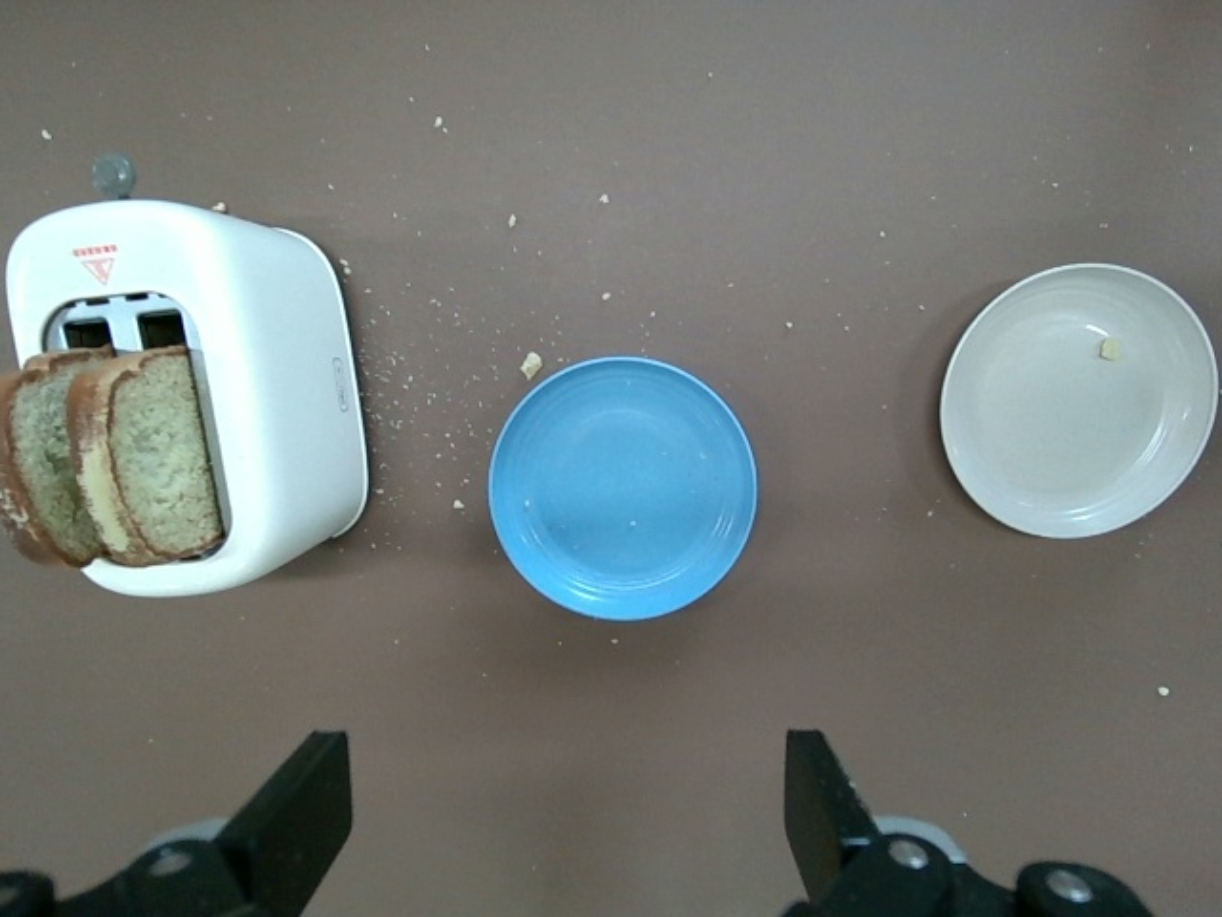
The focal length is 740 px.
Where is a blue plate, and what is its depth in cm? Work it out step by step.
Location: (623, 490)
Endpoints: (487, 489), (757, 489)
Apparent size = 757 - 487 = 270 px
Physical size ≈ 19.9 cm
Depth = focal length * physical size / apparent size = 740 * 19.9 / 270 = 54.5 cm
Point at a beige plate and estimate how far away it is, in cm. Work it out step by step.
Location: (1079, 400)
Endpoints: (1009, 289), (1148, 511)
Apparent size = sqrt((1148 - 1009)^2 + (511 - 289)^2) = 262 px
Physical size ≈ 19.8 cm
Depth = focal length * physical size / apparent size = 740 * 19.8 / 262 = 55.9 cm
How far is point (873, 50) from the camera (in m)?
0.514
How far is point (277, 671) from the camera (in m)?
0.602
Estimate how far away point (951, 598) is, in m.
0.577
